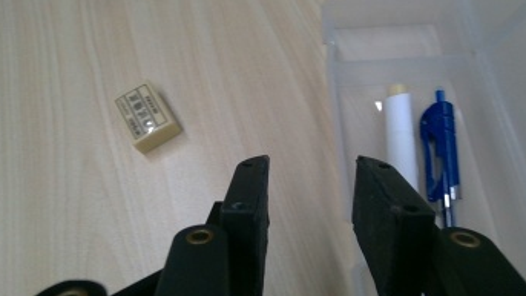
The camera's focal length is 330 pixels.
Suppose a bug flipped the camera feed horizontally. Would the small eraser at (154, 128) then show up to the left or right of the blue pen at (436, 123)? Right.
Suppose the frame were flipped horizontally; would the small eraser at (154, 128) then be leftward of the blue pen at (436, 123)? No.
